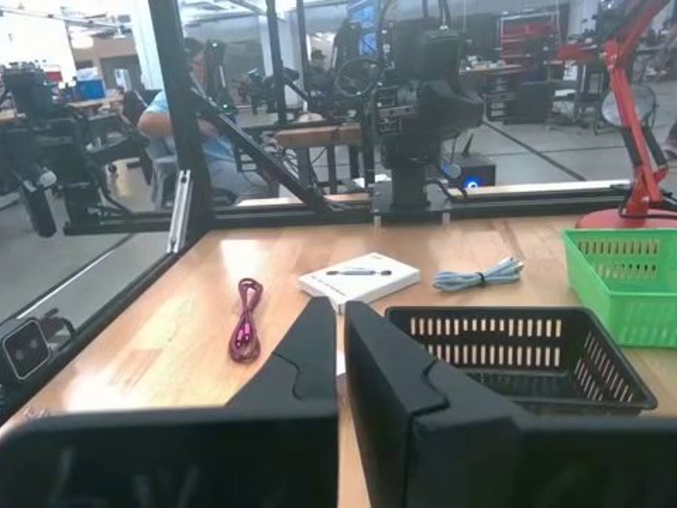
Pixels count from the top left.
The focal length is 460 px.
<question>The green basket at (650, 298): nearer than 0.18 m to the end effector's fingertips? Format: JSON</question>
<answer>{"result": false}</answer>
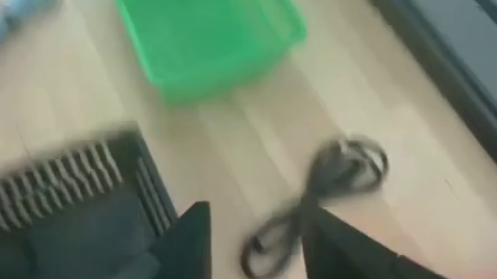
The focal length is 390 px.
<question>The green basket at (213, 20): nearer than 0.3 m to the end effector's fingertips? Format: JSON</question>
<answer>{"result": true}</answer>
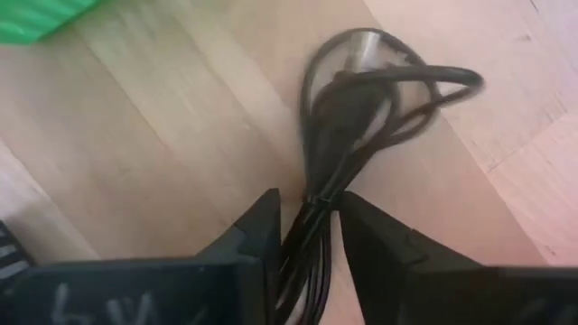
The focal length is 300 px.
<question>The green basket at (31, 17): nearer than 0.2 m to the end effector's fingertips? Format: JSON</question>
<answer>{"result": true}</answer>
